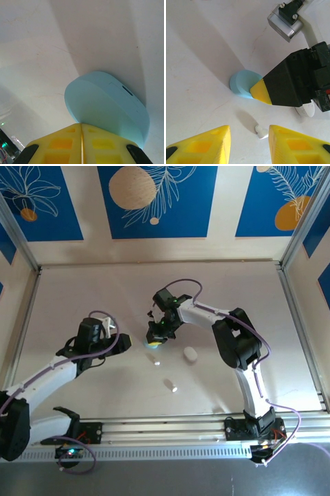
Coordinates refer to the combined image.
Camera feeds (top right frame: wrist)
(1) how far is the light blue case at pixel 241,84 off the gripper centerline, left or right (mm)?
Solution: 11 millimeters to the left
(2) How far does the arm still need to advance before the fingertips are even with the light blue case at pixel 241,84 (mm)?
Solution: 103 millimeters
